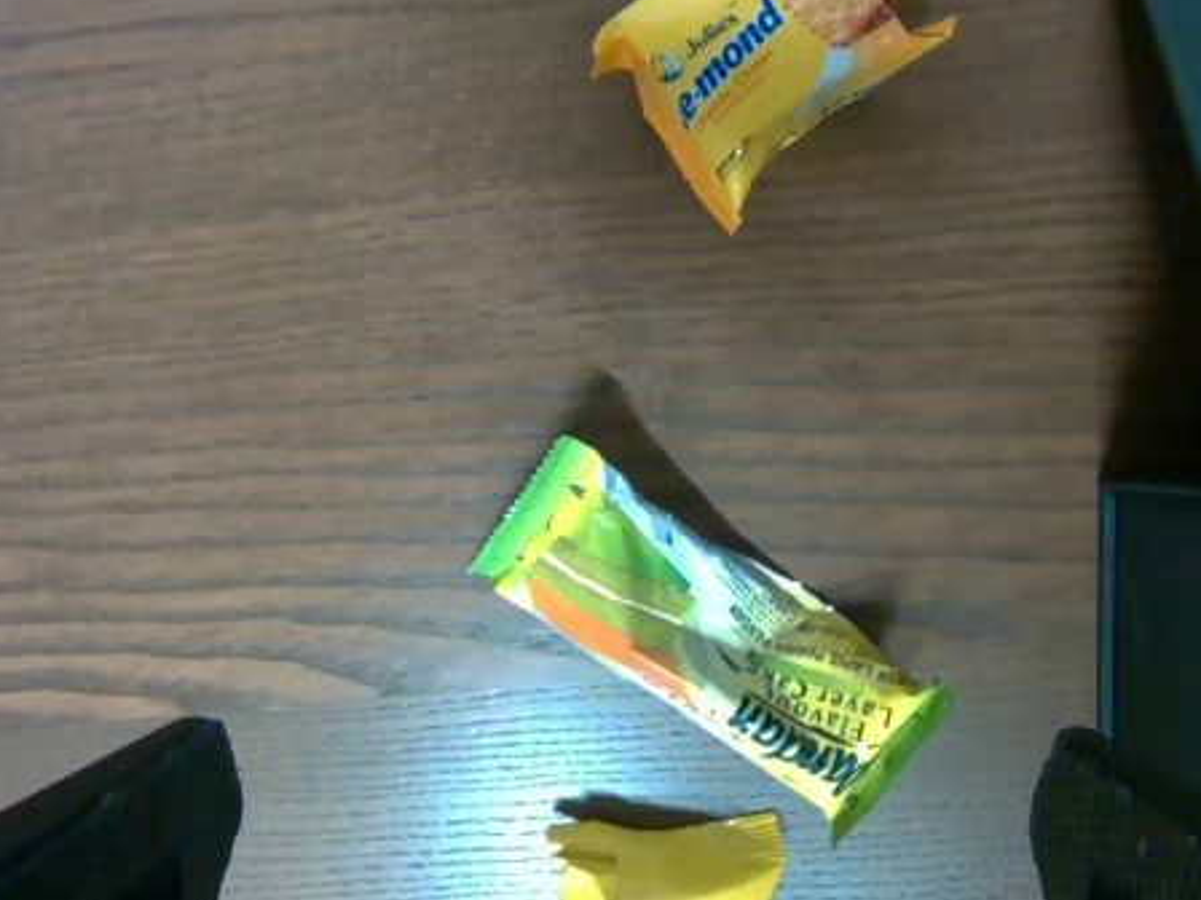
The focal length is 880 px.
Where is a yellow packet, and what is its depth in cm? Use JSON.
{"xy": [660, 887], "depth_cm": 22.7}
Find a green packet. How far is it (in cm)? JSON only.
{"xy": [703, 625], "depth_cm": 22.3}
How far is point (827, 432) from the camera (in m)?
0.24
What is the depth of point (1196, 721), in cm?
19.8
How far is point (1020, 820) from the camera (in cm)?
24.1
